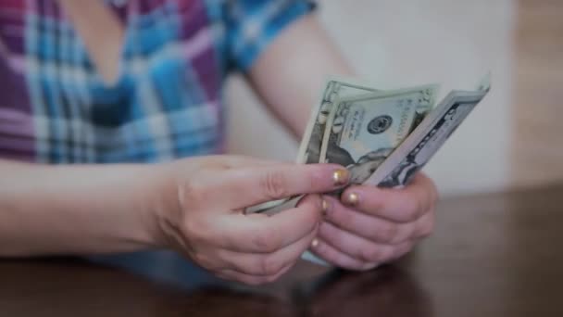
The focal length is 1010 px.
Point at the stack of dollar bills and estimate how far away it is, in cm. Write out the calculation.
Pixel: (380, 130)
Opposite edges: (246, 211), (487, 93)
Apparent size = √((487 − 246)² + (211 − 93)²) = 268 px
Physical size ≈ 18.0 cm
Depth = focal length × physical size ÷ apparent size = 1010 × 18.0 ÷ 268 = 67.8 cm
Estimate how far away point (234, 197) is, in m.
0.645
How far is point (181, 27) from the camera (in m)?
0.938
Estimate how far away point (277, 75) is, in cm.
95.7
